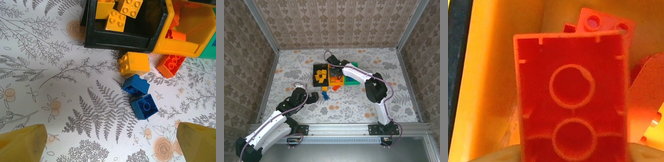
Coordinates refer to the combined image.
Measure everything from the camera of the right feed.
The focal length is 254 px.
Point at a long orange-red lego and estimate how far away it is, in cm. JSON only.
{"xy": [571, 117], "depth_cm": 7.7}
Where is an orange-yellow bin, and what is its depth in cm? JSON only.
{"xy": [489, 34], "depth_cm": 9.9}
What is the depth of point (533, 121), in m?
0.08
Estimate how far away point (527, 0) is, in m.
0.13
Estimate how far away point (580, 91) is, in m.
0.08
